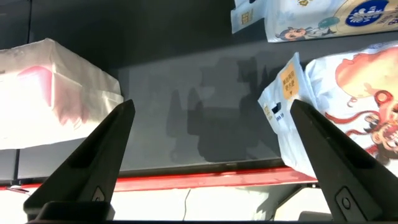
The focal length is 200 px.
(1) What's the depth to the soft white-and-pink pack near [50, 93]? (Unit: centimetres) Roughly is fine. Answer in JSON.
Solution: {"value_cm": 16}
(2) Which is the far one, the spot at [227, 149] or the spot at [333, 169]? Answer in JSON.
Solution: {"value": "spot at [227, 149]"}
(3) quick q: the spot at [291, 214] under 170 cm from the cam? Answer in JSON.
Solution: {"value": true}
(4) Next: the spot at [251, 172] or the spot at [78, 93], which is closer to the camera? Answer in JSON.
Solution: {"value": "spot at [78, 93]"}
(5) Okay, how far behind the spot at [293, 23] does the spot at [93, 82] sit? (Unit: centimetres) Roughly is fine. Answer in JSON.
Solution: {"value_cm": 3}
